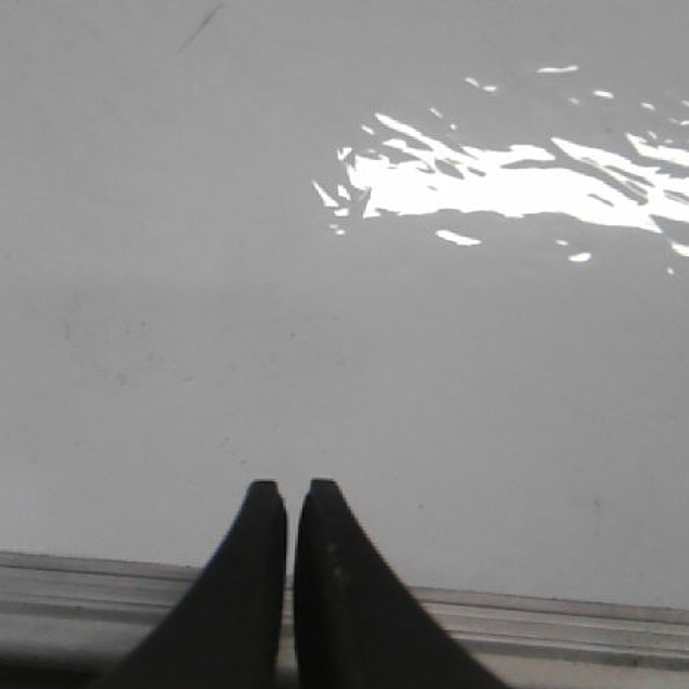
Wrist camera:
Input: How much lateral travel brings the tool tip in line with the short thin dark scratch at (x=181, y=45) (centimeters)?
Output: left: 3 centimeters
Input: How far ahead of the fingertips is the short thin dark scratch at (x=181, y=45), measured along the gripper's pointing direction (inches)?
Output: about 4 inches
